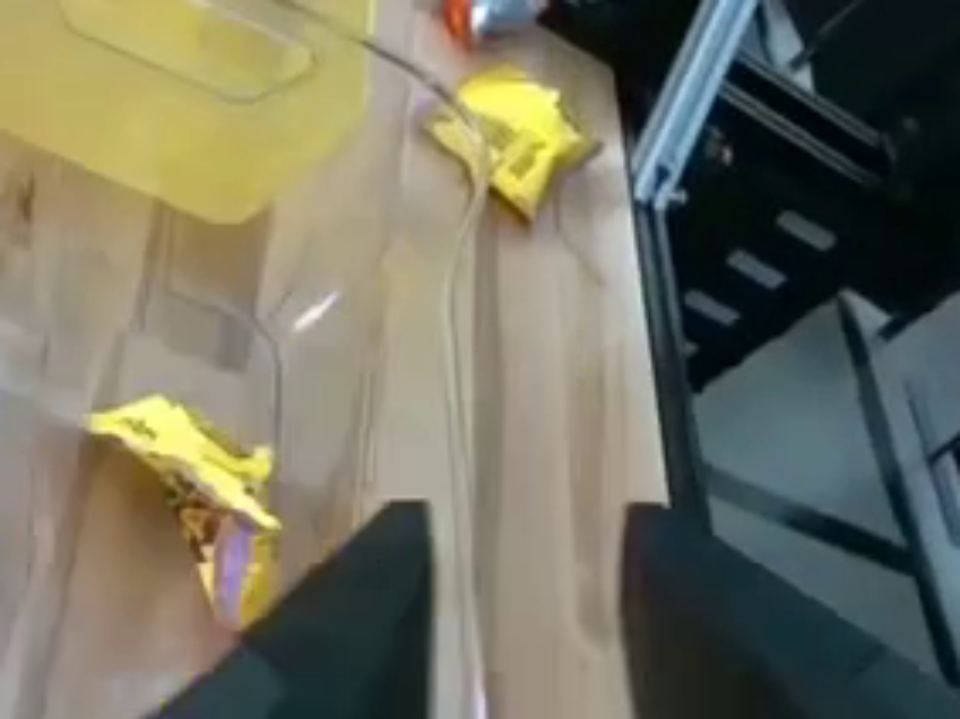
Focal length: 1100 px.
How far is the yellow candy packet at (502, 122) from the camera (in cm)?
52.8
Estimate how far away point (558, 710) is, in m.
0.35
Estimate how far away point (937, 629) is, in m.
2.12
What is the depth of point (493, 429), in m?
0.41
